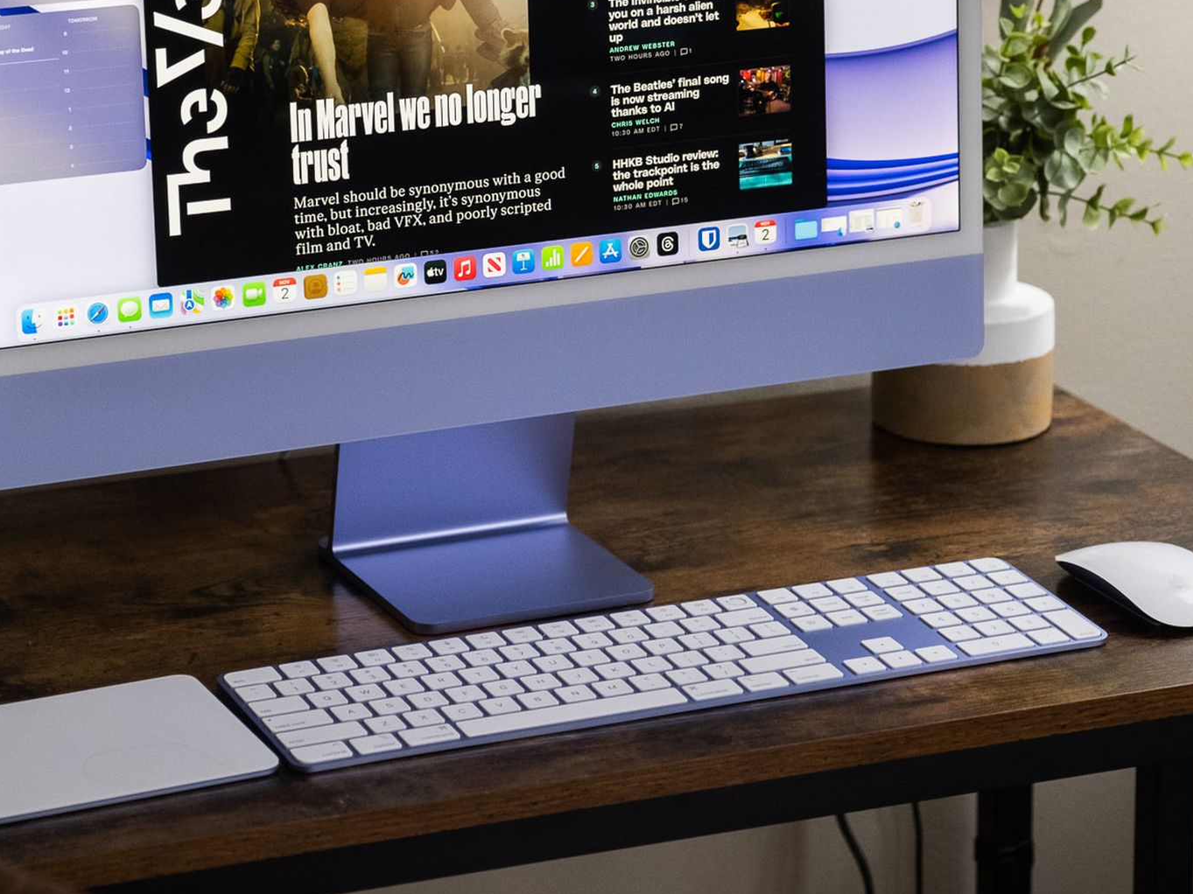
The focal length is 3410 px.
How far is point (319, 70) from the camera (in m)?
1.681
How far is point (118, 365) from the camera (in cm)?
166.6
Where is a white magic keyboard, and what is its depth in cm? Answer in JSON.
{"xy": [649, 660], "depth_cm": 164.1}
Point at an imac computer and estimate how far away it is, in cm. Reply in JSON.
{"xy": [448, 70], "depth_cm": 170.5}
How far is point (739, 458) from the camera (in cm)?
193.7
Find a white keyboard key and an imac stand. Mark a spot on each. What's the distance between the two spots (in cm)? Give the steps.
White keyboard key: pixel (572, 712), depth ≈ 158.6 cm
Imac stand: pixel (471, 527), depth ≈ 180.4 cm
Offset across the image ≈ 8.2 cm
Depth offset = 180.4 − 158.6 = 21.8 cm
Total distance = √(offset across the image² + depth offset²) = √(8.2² + 21.8²) = 23.3 cm
